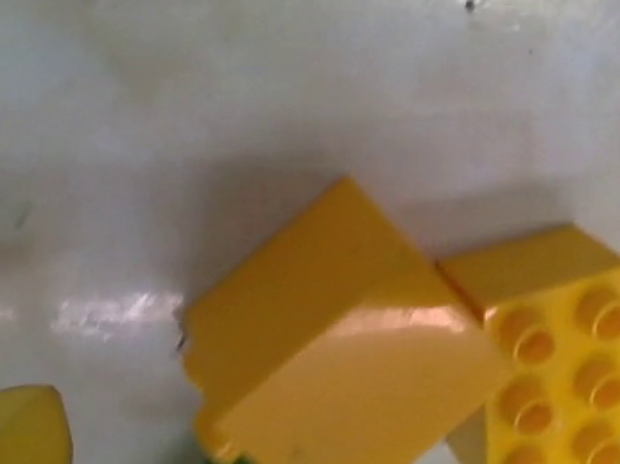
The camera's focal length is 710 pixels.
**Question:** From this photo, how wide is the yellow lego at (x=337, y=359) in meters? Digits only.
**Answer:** 0.043

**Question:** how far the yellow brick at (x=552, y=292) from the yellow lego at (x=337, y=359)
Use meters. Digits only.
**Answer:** 0.047

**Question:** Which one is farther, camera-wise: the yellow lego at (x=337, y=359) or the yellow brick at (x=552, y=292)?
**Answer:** yellow brick

